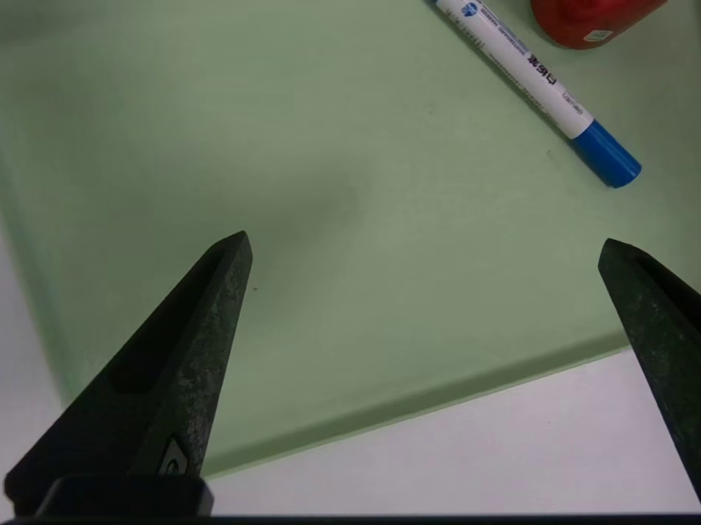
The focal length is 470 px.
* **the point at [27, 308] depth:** 243 mm
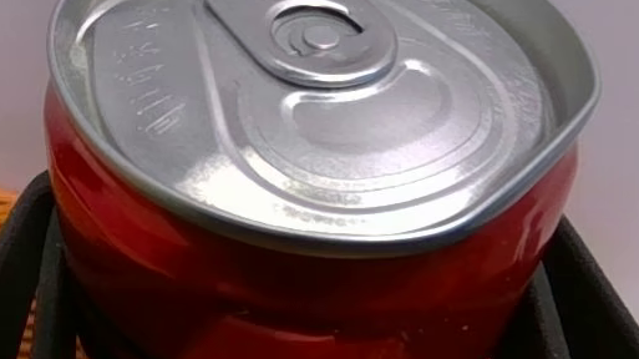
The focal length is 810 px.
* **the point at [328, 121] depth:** 91 mm
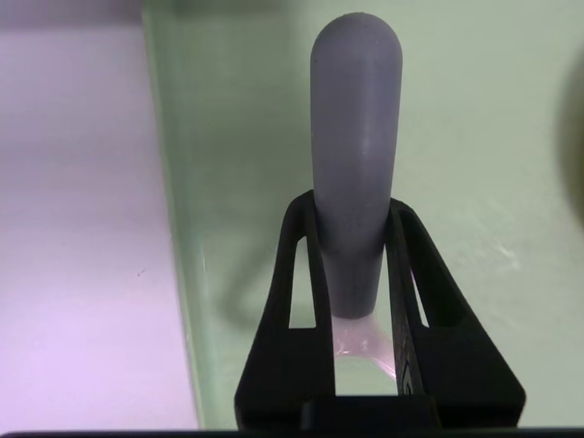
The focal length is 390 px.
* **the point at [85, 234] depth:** 189 mm
